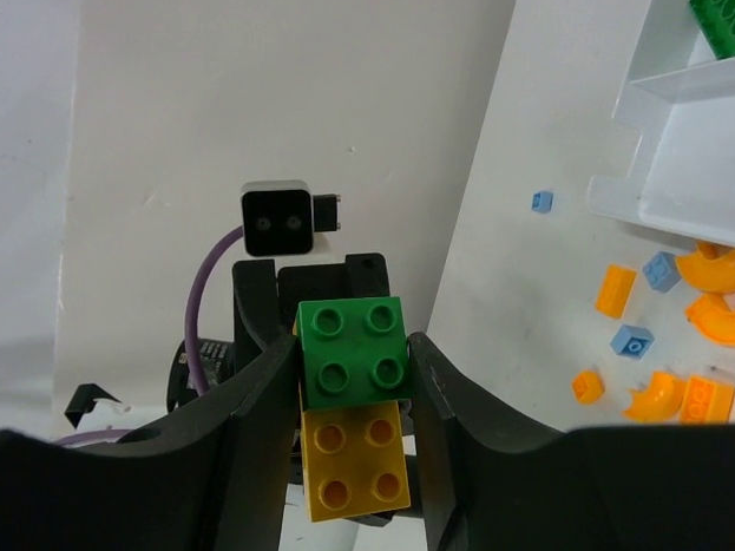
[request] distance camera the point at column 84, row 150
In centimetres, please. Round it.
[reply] About 65 cm
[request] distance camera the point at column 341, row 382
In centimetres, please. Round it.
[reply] About 13 cm
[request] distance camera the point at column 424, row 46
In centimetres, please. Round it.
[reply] About 67 cm
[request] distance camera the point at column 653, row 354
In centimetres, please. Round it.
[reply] About 26 cm
